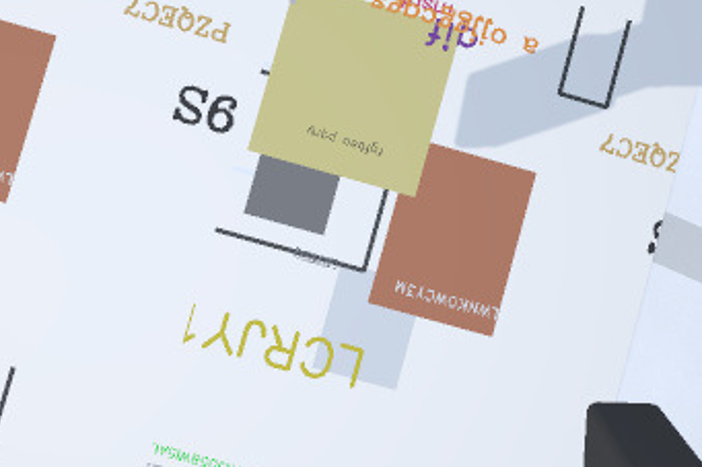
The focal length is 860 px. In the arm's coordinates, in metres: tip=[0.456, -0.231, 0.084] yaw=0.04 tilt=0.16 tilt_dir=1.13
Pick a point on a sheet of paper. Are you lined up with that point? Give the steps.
Sheet of paper: pixel (198, 192)
Spot straight below the gripper: (240, 321)
Gap right in the image ≈ -0.011 m
Gap up in the image ≈ 0.029 m
Image right, in the arm's axes = (cos(yaw), sin(yaw)) = (cos(0.04), sin(0.04)) = (0.999, 0.040)
Image up, in the arm's axes = (-sin(yaw), cos(yaw)) = (-0.040, 0.999)
Move = gap right × image right + gap up × image up = -0.011 × (0.999, 0.040) + 0.029 × (-0.040, 0.999) = (-0.012, 0.029) m
Target = tip + move = (0.456, -0.231) + (-0.012, 0.029) = (0.444, -0.202) m
Distance to move = √((-0.012)² + 0.029²) = 0.031 m
Lined up (within 0.02 m)? 0.031 ≥ 0.02, so no
